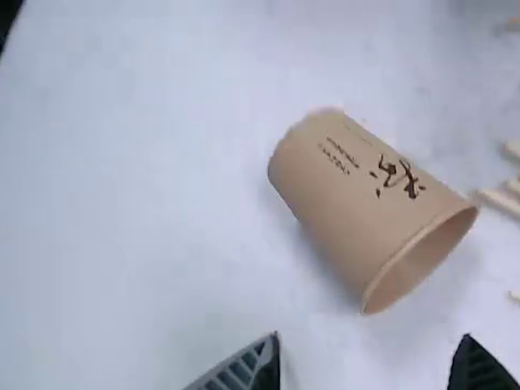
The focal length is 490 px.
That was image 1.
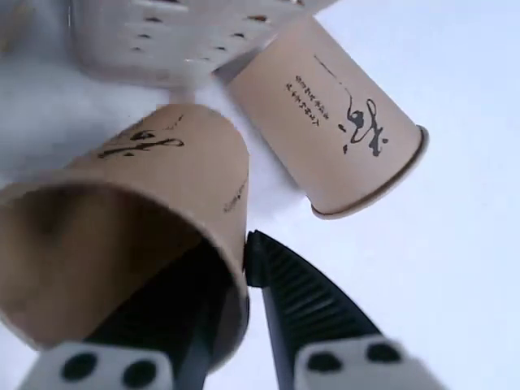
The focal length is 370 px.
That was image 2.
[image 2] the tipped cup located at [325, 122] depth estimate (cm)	16.5
